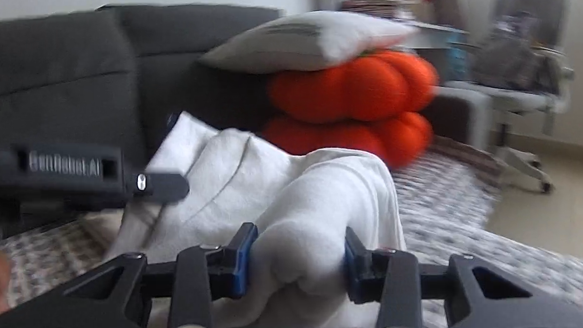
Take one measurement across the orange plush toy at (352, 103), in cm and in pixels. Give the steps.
True size ≈ 33.0 cm
Edge pixels: (268, 92), (417, 113)
Size in the image = √((417 − 268)² + (113 − 92)²) = 150 px
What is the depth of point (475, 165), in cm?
73.7
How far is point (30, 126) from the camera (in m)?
0.533
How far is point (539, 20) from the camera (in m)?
1.293
